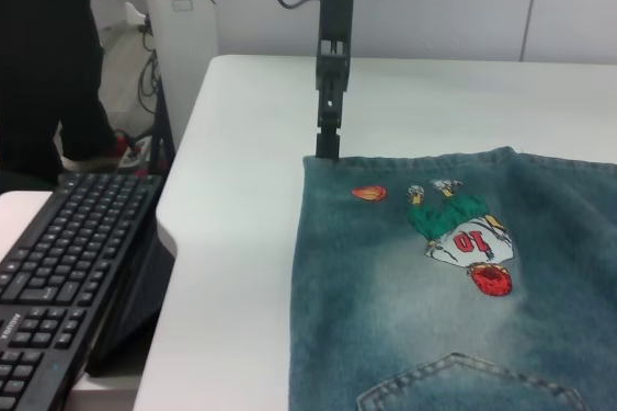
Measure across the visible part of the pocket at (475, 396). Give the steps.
True size ≈ 12.5 cm
Endpoints: (358, 396), (580, 396)
Size in pixels = 580 - 358 = 222 px
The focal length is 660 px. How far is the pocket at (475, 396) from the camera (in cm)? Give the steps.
Depth = focal length * true size / size in pixels = 660 * 12.5 / 222 = 37.2 cm
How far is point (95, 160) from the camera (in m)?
1.952
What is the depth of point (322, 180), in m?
0.577
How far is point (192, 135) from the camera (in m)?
0.651
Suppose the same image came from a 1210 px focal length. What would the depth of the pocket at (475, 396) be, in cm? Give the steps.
Depth = focal length * true size / size in pixels = 1210 * 12.5 / 222 = 68.1 cm
